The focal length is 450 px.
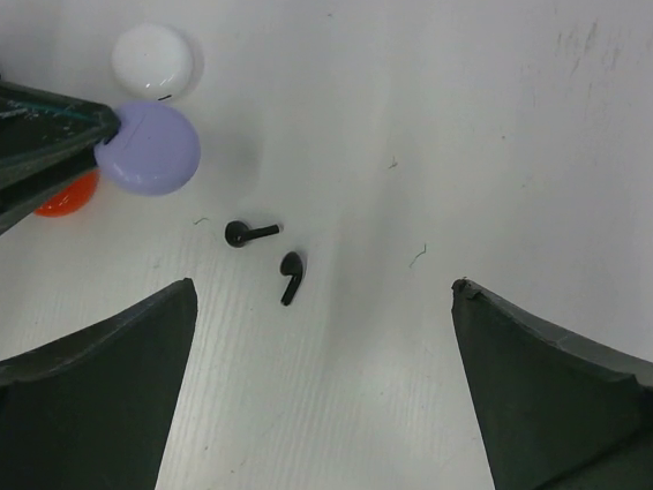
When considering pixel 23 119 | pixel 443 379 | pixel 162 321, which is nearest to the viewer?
pixel 162 321

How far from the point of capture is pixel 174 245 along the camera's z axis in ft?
0.918

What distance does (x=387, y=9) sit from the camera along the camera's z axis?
28.9cm

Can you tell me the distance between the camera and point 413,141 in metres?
0.282

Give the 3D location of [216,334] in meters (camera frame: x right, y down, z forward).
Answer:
(-0.067, 0.055, 0.275)

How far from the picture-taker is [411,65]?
0.286 m

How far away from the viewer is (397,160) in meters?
0.281

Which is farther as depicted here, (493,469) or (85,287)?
(85,287)

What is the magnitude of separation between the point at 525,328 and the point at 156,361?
0.089 metres

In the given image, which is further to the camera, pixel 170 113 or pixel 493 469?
pixel 170 113

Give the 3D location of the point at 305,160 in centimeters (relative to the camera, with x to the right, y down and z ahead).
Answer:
(-1.3, -5.3, 28.2)

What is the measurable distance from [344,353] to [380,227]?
79 millimetres

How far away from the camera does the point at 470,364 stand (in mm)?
132

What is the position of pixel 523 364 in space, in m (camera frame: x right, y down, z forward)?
(0.042, 0.026, 0.096)

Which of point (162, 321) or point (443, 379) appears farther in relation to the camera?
point (443, 379)

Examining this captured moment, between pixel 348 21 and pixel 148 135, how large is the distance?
0.156 meters

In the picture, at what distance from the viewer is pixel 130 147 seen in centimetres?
20.9

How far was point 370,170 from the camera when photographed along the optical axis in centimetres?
28.1

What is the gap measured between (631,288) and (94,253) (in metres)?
0.332

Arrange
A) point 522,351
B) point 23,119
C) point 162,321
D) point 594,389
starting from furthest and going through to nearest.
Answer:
point 23,119, point 162,321, point 522,351, point 594,389

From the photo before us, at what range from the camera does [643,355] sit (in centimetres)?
26.8

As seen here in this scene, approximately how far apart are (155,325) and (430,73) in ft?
0.792
